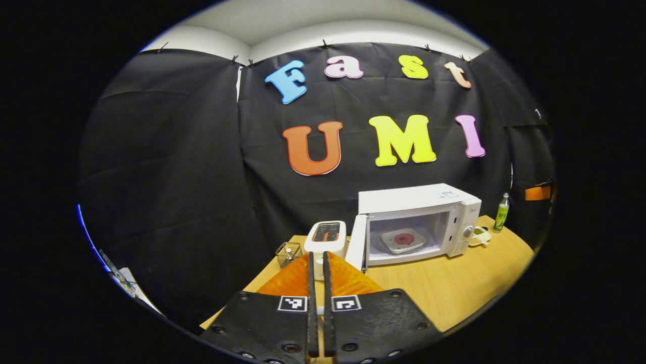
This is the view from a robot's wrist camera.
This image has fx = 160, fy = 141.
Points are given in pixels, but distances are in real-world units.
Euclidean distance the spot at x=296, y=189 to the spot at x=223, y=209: 387 mm
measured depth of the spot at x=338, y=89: 713 mm
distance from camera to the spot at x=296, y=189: 795 mm
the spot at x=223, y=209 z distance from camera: 674 mm
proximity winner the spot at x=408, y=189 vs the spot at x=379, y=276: the spot at x=379, y=276
